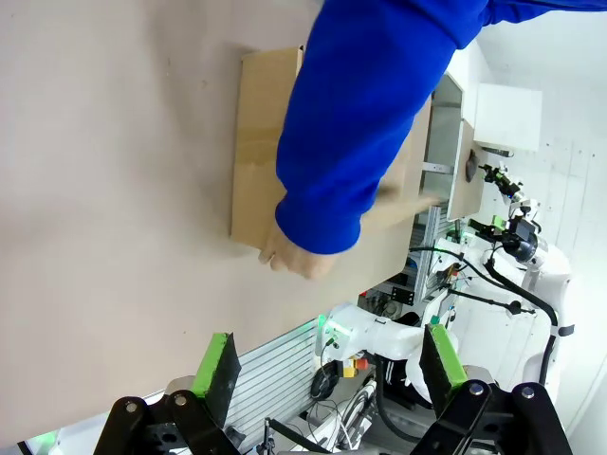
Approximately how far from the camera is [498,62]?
2.43 m

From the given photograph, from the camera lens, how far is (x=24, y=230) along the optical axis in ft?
0.83

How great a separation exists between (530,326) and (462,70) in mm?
3053

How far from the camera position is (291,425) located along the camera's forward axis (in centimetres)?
102.6

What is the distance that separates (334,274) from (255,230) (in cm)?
33.8

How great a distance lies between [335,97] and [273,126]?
155 millimetres

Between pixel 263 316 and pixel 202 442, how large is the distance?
0.51 metres

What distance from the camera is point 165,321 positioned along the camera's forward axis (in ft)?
1.36

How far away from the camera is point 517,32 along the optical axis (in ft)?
6.30

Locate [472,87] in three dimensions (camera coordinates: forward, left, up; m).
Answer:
(1.833, -1.053, 0.903)

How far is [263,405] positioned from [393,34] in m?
0.93

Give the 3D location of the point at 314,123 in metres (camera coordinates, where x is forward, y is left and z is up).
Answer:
(0.269, -0.009, 0.088)

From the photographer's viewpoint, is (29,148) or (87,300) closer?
(29,148)

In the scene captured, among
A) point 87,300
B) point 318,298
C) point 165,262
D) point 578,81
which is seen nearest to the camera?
point 87,300

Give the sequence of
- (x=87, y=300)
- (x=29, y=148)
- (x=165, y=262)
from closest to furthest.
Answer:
(x=29, y=148) → (x=87, y=300) → (x=165, y=262)

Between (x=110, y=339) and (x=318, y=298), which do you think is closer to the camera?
(x=110, y=339)

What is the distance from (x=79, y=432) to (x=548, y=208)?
354.5 cm

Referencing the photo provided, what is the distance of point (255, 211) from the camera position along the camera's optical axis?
43.1 cm

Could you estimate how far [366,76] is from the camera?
0.759ft

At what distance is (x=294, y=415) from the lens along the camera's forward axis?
104.2cm

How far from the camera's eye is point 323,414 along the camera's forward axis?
1119mm

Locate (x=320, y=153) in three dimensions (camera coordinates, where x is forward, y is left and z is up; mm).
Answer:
(280, -14, 66)
